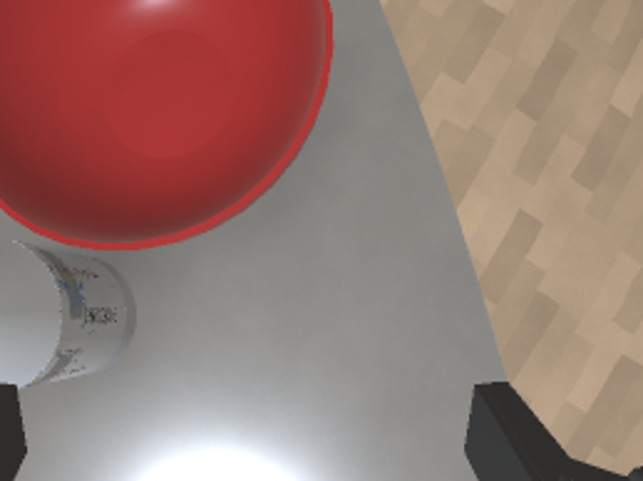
Work out which of the point at (495,97) and the bottle at (1,313) is closer to the camera. Tell me briefly.
Answer:
The bottle at (1,313), I think.
Work out how far the bowl at (140,63) is from the camera's viewpoint. Tell me briefly.
Answer:
32.7 centimeters or so.
How far does the camera sit from the point at (281,306)? Tell me briefly.
Answer:
31.6 centimeters or so.
Range to the point at (619,221)? Tell me briefly.
Answer:
That's 31.1 centimeters.
How far apart, point to point, are the bottle at (1,313) and the bowl at (140,63)? Tell me briefly.
Answer:
Best guess: 16.5 centimeters.
How far apart are the point at (495,97) and the point at (619,221) in real space, point to point? Tell me briefly.
Answer:
Roughly 8.2 centimeters in a straight line.
Give an estimate of the distance between the point at (592,301) and the point at (281,306). Tell me briefly.
Answer:
I get 14.3 centimeters.
